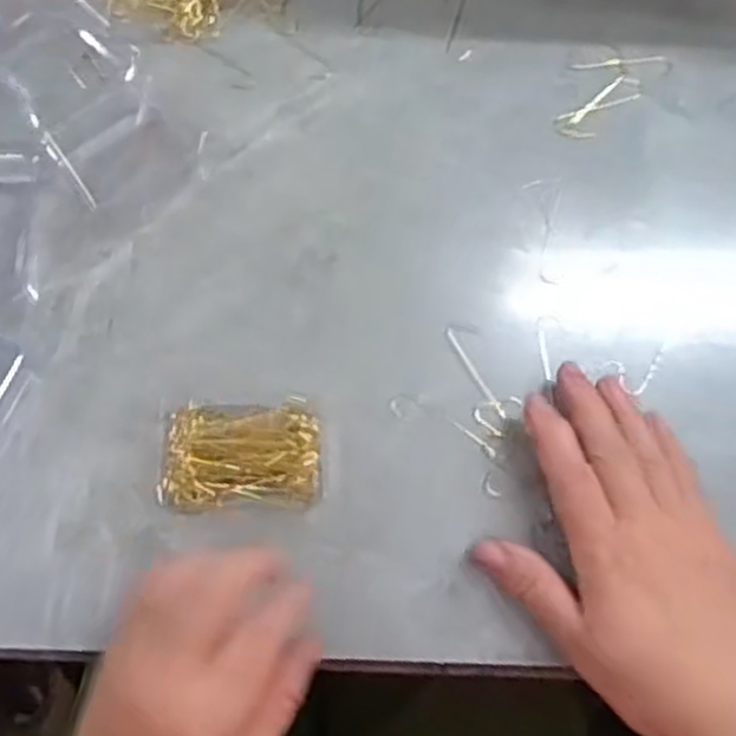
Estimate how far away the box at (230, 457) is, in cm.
40.8
